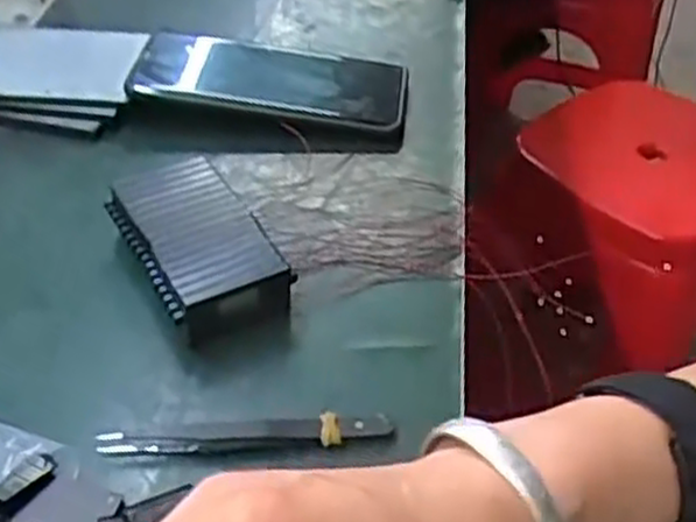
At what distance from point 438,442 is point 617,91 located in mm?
907

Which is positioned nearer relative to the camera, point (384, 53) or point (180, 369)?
point (180, 369)

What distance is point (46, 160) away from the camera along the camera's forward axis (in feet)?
1.650

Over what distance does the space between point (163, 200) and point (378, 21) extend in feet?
0.904

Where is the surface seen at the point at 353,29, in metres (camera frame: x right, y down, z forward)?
(0.004, -0.163, 0.632)

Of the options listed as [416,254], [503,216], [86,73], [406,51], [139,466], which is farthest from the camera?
[503,216]

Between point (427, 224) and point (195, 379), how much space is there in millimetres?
145

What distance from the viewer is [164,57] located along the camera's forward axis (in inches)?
21.21

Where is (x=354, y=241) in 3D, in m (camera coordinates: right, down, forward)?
(0.003, -0.010, 0.450)

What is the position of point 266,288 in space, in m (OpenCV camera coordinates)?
(-0.037, 0.012, 0.401)

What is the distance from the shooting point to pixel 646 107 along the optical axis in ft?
3.475

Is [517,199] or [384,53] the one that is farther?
[517,199]

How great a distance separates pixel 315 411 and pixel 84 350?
0.365 ft

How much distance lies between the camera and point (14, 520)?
323mm

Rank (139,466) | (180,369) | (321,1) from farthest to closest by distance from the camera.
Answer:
(321,1) → (180,369) → (139,466)

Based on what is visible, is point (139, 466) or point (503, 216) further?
point (503, 216)

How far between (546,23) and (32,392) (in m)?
1.321

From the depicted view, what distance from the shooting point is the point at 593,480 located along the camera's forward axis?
0.267 metres

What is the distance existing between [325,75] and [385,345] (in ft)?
0.686

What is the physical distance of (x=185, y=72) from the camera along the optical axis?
535 millimetres

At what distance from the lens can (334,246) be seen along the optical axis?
0.448m

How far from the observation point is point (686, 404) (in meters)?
0.297

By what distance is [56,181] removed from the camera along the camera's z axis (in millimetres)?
482
